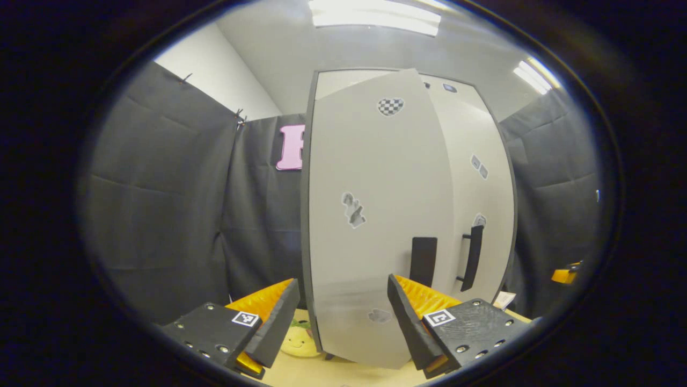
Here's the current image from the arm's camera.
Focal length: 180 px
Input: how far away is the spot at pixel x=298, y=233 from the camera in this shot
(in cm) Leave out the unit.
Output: 83.3
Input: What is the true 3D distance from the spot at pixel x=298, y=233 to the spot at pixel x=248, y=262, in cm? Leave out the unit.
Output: 37.0
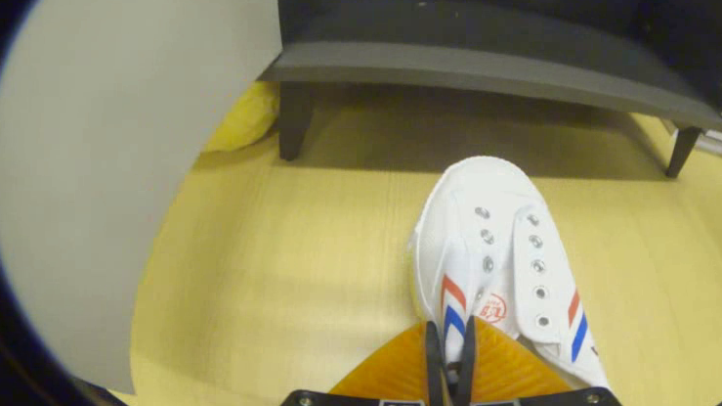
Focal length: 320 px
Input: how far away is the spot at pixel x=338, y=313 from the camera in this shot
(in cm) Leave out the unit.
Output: 24.6
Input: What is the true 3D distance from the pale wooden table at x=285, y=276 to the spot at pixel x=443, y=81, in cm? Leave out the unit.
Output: 22.4
